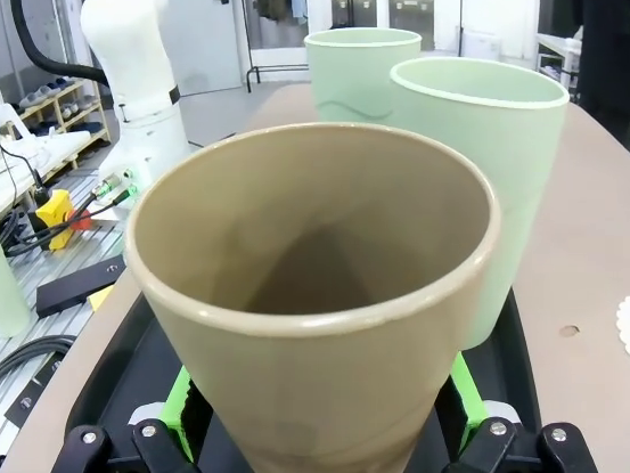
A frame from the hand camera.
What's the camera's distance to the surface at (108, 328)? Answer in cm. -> approx. 26.9 cm
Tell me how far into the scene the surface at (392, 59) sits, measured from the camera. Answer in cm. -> approx. 25.2 cm
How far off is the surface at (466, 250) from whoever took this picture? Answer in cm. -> approx. 9.4 cm
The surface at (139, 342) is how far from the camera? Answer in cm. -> approx. 26.0 cm
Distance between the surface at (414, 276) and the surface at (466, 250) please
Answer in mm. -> approx. 32 mm
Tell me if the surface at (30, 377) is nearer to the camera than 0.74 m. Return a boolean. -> true
